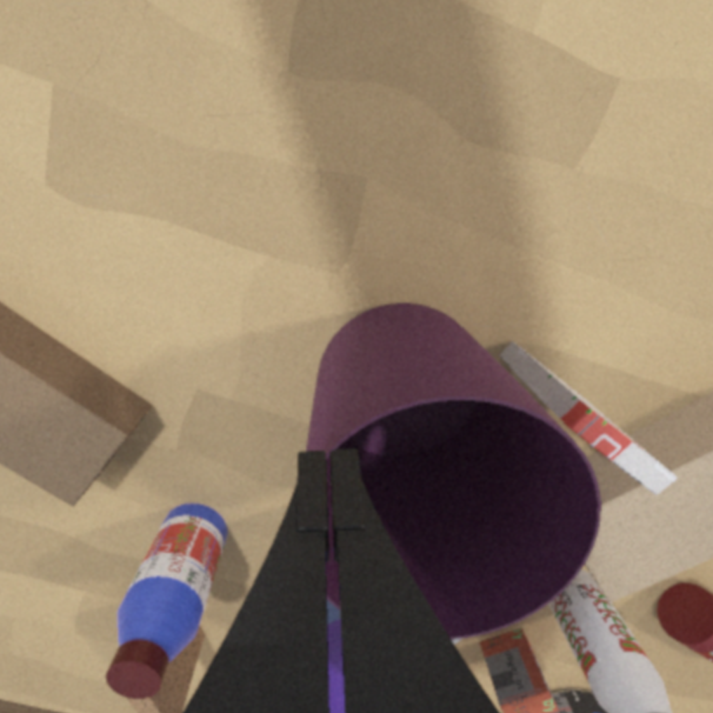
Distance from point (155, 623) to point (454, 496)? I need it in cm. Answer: 18.7
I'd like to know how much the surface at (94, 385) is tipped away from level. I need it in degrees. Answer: 90
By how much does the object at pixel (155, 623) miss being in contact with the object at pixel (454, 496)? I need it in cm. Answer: 11.4
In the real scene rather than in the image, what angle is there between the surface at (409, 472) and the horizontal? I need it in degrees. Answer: 89
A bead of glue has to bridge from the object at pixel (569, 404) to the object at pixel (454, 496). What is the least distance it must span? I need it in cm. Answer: 1.0
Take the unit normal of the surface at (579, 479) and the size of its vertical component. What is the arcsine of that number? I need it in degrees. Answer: 0
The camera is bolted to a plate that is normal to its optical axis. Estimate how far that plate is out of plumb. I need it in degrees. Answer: 70
